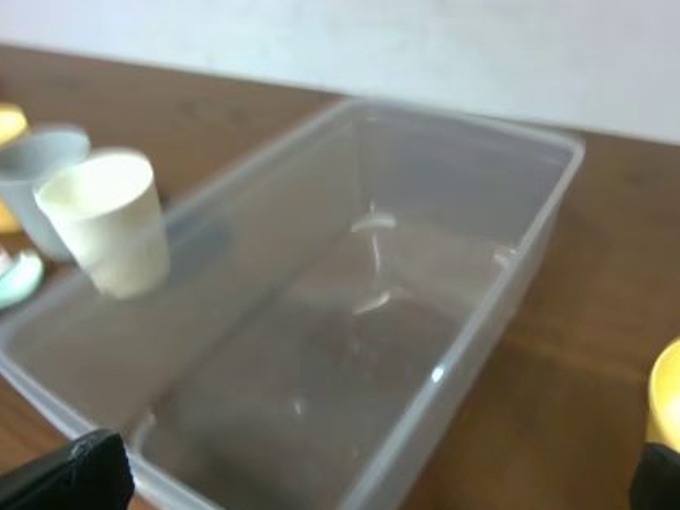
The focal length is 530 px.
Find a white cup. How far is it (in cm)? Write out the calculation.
Position in the image: (116, 210)
Opposite edges: (72, 253), (156, 197)
Apparent size = sqrt((156 - 72)**2 + (253 - 197)**2) = 101 px
Actual size ~ 6.6 cm
Depth = focal length * actual size / apparent size = 530 * 6.6 / 101 = 34.6 cm
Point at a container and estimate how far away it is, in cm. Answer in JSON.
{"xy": [275, 374], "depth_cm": 34.3}
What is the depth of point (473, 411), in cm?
31.7
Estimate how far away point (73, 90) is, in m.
0.747
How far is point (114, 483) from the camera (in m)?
0.095
